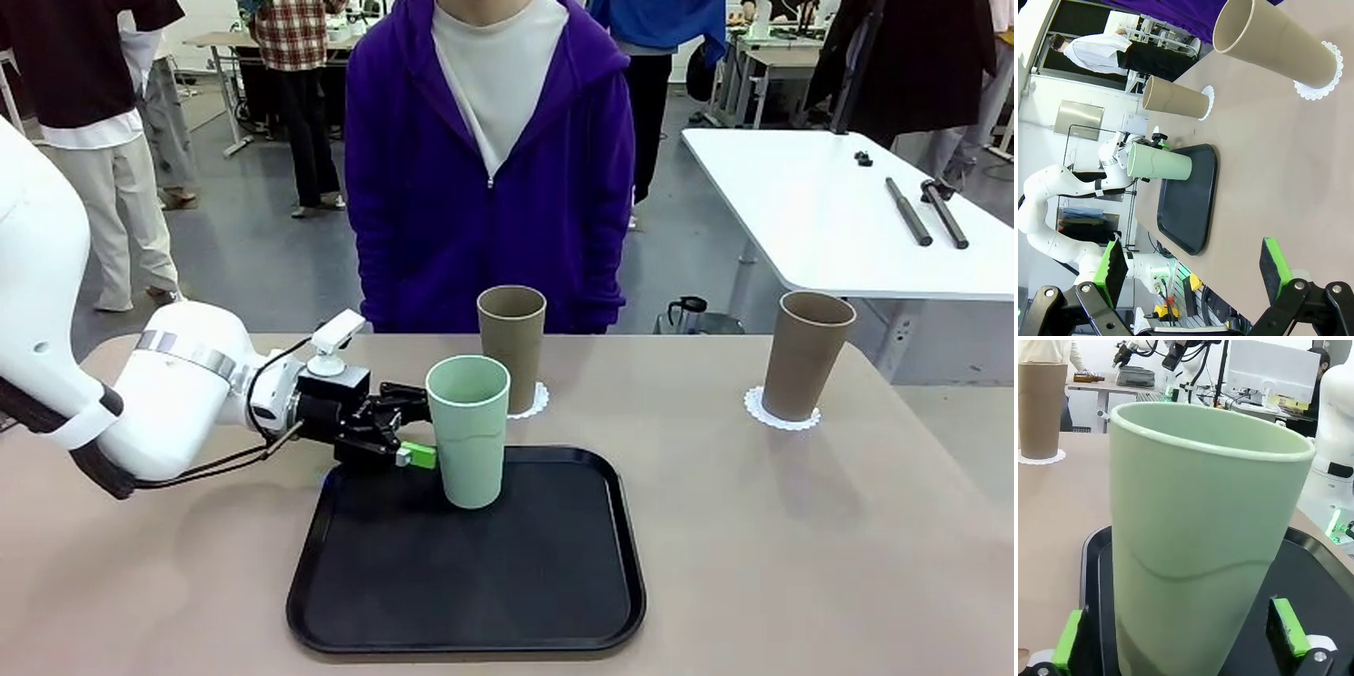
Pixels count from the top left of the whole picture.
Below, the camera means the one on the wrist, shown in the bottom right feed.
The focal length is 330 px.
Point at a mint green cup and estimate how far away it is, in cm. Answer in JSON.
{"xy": [1203, 562], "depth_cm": 11.4}
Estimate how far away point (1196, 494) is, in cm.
10.2
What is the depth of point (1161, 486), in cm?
10.5
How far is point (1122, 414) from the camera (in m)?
0.133
